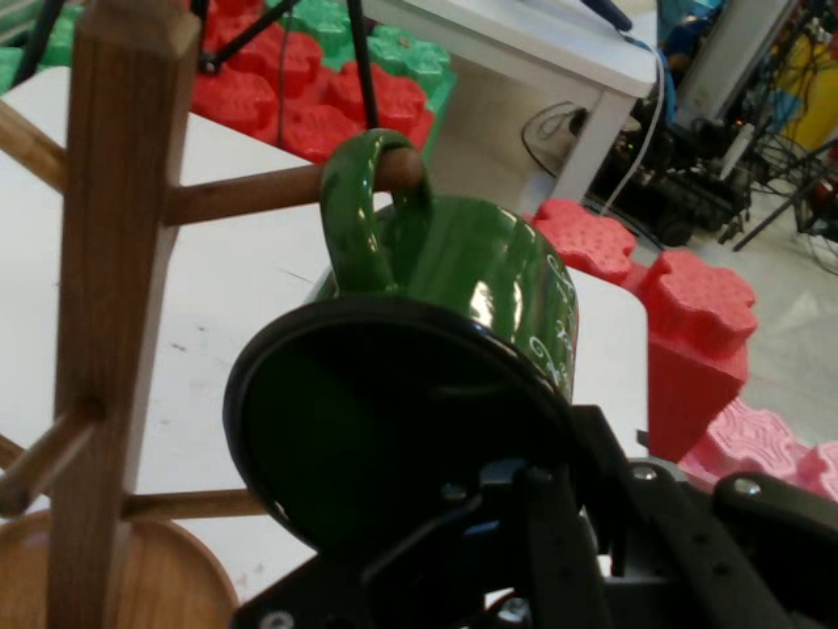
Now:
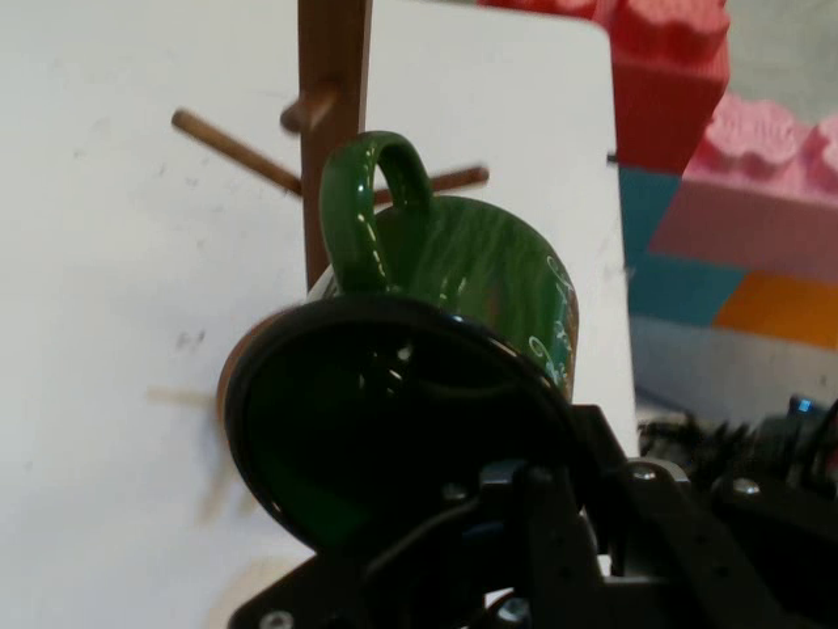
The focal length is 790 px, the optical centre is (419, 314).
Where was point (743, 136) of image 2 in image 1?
[743, 441]
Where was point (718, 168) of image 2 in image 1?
[717, 467]
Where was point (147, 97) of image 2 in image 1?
hidden
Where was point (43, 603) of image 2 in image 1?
out of view
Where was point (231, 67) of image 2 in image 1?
[257, 234]
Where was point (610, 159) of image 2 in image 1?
[641, 435]
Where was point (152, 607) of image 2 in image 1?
out of view
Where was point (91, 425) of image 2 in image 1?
out of view
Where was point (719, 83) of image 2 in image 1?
[735, 381]
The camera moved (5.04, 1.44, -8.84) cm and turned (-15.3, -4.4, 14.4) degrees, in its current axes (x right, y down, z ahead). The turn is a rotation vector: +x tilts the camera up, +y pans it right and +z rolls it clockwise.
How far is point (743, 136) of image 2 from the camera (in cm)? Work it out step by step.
Match in image 1: (743, 441)
Lens distortion: small
With the camera's turn undone = (743, 441) rotated by (15.3, 4.4, -14.4) degrees = (814, 135)
Parallax in x = 814 − 743 = 71 px
Pixels from centre = 814 − 419 = 395 px
Depth = (focal length × move right − pixels from centre × move ahead) ÷ parallax = (790 × 5.04 − 395 × (-8.84)) ÷ 71 = (3981.6 − (-3491.8)) ÷ 71 = 7473.4 ÷ 71 = 105.3 cm
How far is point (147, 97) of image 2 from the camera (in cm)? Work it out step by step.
Match in image 1: hidden, so can't triangulate
Estimated depth ≈ 67.8 cm
